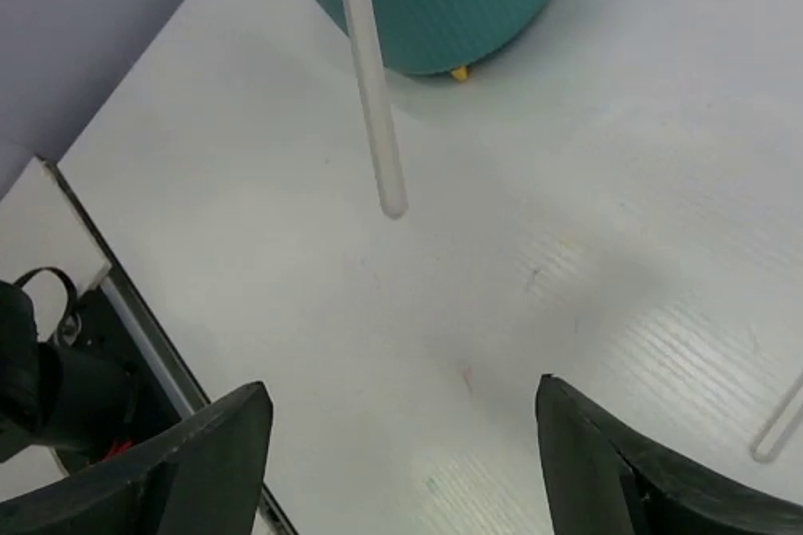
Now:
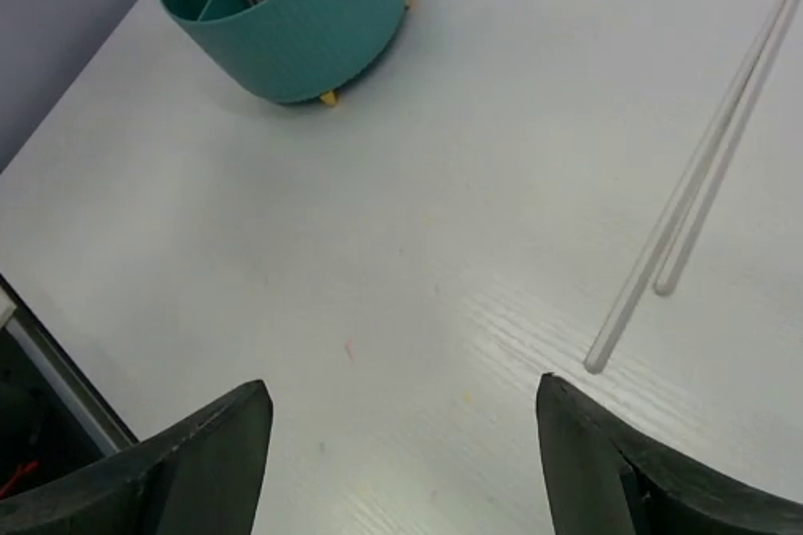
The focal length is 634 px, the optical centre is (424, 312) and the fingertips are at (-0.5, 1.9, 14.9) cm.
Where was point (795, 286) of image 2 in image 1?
out of view
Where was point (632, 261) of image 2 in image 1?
out of view
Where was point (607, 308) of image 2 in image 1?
[785, 388]
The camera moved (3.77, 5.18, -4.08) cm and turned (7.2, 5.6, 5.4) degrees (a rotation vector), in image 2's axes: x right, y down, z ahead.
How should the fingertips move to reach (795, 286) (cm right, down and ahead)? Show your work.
In image 1: out of view, so can't triangulate
Depth by eye ~ 27.5 cm
Right of the camera ~ 16.3 cm
Down from the camera ~ -1.2 cm
Offset = (right, down, depth) - fingertips = (16.3, -1.2, 27.5) - (-0.5, 1.9, 14.9) = (16.8, -3.1, 12.6) cm
Is that point where the fingertips would close? no
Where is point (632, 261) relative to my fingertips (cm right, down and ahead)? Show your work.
In image 1: out of view, so can't triangulate
Depth by eye ~ 30.8 cm
Right of the camera = (x - centre x) * depth / focal length = (632 - 424) * 30.8 / 634 = 10.1 cm
Down from the camera = (y - centre y) * depth / focal length = (261 - 312) * 30.8 / 634 = -2.5 cm
Offset = (right, down, depth) - fingertips = (10.1, -2.5, 30.8) - (-0.5, 1.9, 14.9) = (10.6, -4.4, 15.9) cm
Is that point where the fingertips would close? no
